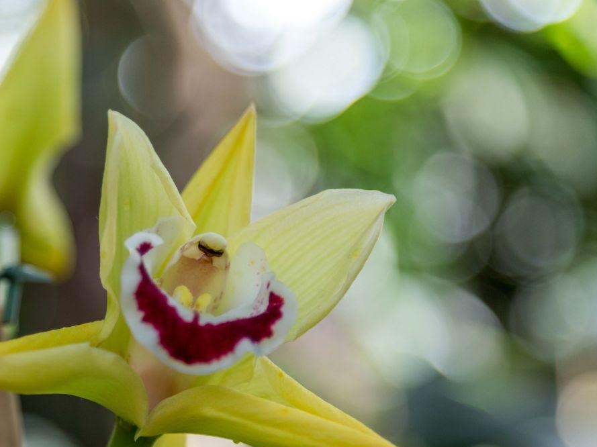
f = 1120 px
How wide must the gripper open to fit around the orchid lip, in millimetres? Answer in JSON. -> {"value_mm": 29}
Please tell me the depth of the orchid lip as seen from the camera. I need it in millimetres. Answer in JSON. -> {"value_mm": 195}
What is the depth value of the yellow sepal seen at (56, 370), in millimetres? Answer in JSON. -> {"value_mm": 185}
